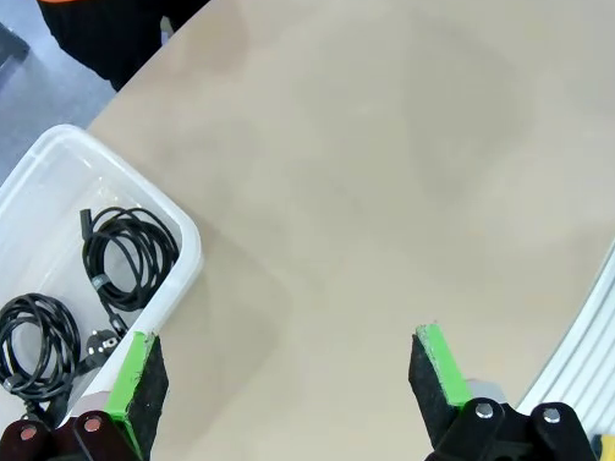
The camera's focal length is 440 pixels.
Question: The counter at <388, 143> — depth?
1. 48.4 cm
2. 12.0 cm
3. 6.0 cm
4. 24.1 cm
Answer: 1. 48.4 cm

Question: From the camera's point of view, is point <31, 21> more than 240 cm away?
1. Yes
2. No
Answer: 2. No

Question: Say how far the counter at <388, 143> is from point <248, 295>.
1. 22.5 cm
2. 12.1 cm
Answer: 1. 22.5 cm

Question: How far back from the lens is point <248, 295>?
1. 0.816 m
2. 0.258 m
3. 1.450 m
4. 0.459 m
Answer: 4. 0.459 m

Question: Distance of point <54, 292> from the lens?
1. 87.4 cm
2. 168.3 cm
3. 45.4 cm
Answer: 3. 45.4 cm

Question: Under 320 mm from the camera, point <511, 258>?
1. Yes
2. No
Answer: 2. No

